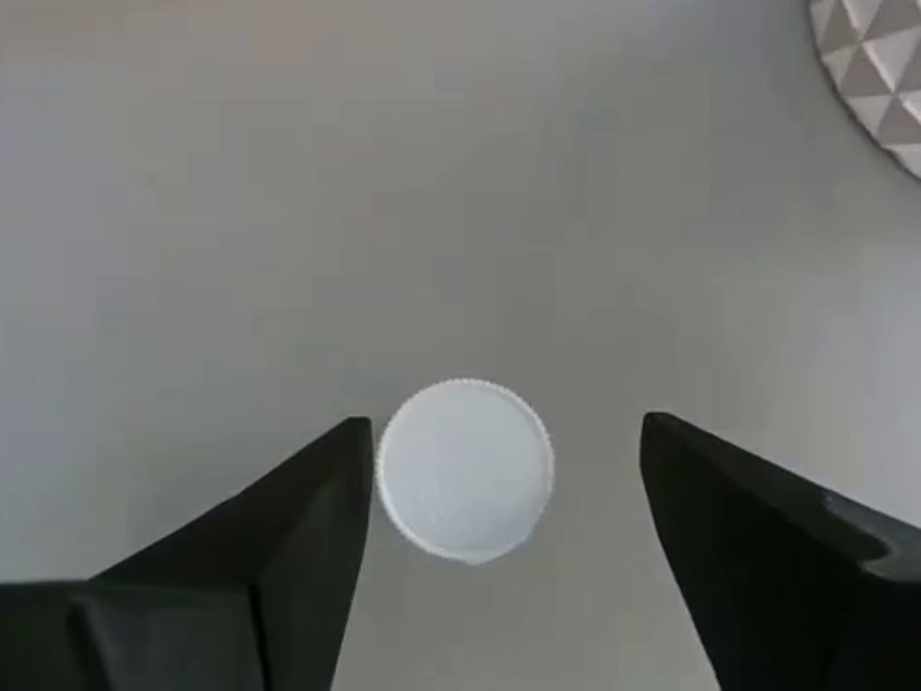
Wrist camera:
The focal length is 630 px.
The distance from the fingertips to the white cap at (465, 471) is 1.2 in.
